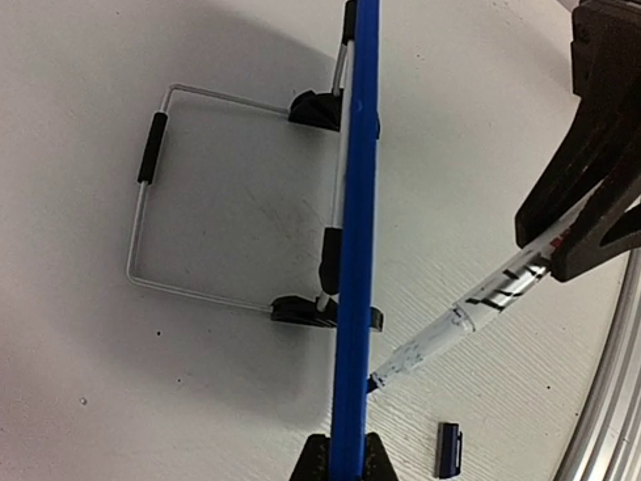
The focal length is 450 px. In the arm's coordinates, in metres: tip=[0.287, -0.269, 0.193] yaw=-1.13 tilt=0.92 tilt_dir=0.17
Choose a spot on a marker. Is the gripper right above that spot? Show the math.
Marker: at (518, 275)
Where the gripper would land: (248, 423)
Gap right in the image ≈ 0.044 m
Gap up in the image ≈ 0.042 m
Image right, in the arm's axes = (cos(yaw), sin(yaw)) = (cos(-1.13), sin(-1.13)) = (0.427, -0.904)
Image up, in the arm's axes = (-sin(yaw), cos(yaw)) = (0.904, 0.427)
Move = gap right * image right + gap up * image up = 0.044 * (0.427, -0.904) + 0.042 * (0.904, 0.427) = (0.057, -0.022) m
Goal = tip + move = (0.287, -0.269) + (0.057, -0.022) = (0.344, -0.291) m
Length of the move = sqrt(0.057^2 + (-0.022)^2) = 0.061 m
Lined up (within 0.02 m)? 0.061 >= 0.02, so no
